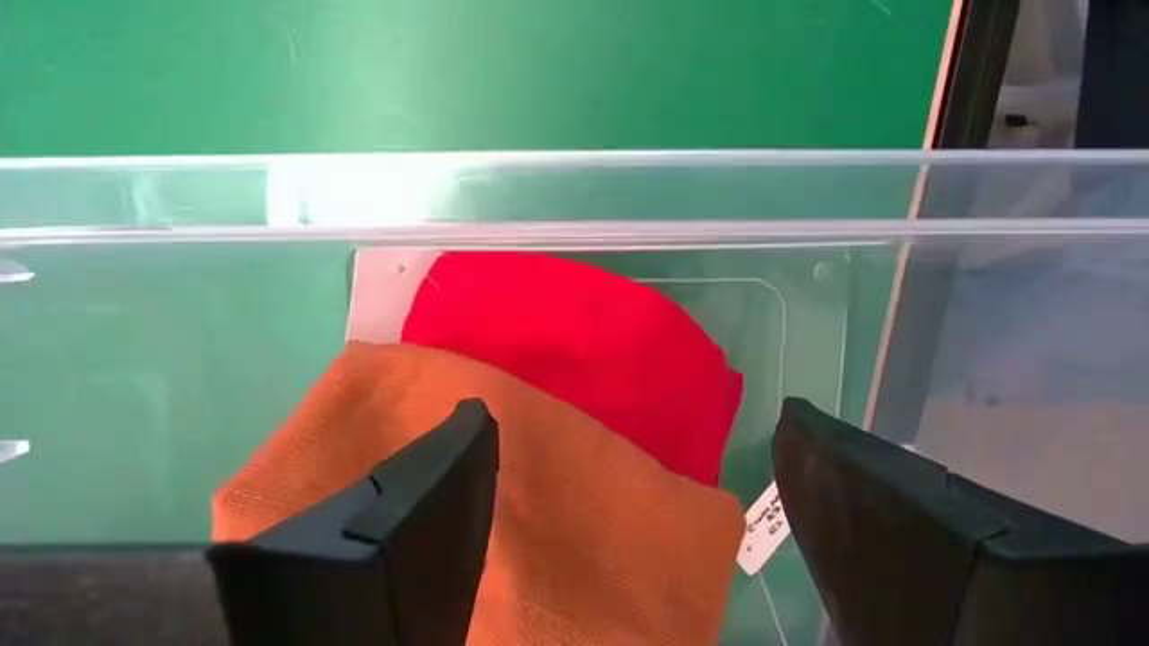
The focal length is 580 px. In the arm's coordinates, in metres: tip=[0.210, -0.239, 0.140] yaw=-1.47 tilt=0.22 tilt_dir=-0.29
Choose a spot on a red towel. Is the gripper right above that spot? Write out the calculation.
Red towel: pixel (584, 350)
Spot straight below the gripper: (587, 346)
Gap right in the picture ≈ -0.001 m
Gap up in the picture ≈ -0.002 m
Picture right, in the arm's axes = (cos(yaw), sin(yaw)) = (cos(-1.47), sin(-1.47)) = (0.101, -0.995)
Picture up, in the arm's axes = (-sin(yaw), cos(yaw)) = (0.995, 0.101)
Move = gap right * picture right + gap up * picture up = -0.001 * (0.101, -0.995) + (-0.002) * (0.995, 0.101) = (-0.002, 0.001) m
New position = tip + move = (0.210, -0.239) + (-0.002, 0.001) = (0.208, -0.238) m
Distance to move = sqrt((-0.002)^2 + 0.001^2) = 0.002 m
Lined up (within 0.02 m)? 0.002 < 0.02, so yes
